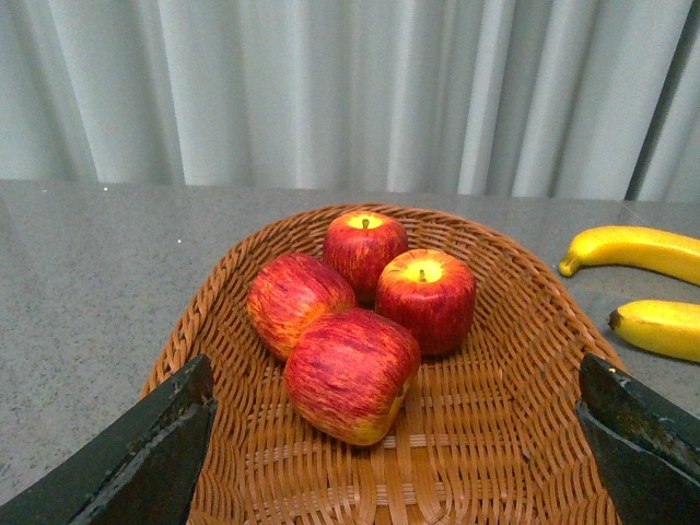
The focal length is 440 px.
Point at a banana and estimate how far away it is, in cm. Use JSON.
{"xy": [662, 327], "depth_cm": 31.5}
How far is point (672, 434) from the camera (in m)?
0.073
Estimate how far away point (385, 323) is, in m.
0.238
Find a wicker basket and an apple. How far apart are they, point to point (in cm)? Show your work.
Wicker basket: at (485, 445), depth ~ 24.6 cm
Apple: at (351, 369), depth ~ 21.6 cm
Gap across the image ~ 9.1 cm
Depth gap = 24.6 - 21.6 = 3.0 cm
Distance = sqrt(gap across the image**2 + depth gap**2) = sqrt(9.1**2 + 3.0**2) = 9.6 cm
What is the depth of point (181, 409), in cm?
8.0
